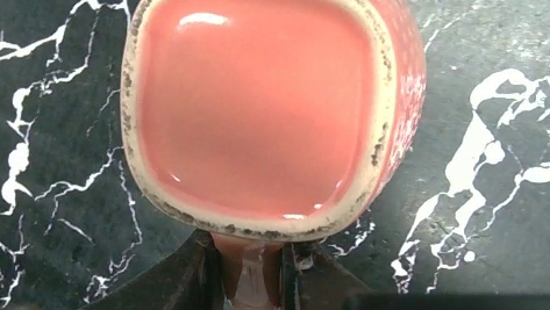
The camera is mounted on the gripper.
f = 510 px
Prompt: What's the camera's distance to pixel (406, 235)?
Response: Estimated at 20.1 centimetres.

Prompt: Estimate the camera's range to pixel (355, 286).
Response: Roughly 9.0 centimetres from the viewpoint.

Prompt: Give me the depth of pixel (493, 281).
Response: Roughly 20.2 centimetres.

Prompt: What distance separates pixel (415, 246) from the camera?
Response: About 20.2 centimetres from the camera.

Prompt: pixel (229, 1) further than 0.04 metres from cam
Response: Yes

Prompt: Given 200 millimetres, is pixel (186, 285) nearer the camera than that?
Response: Yes

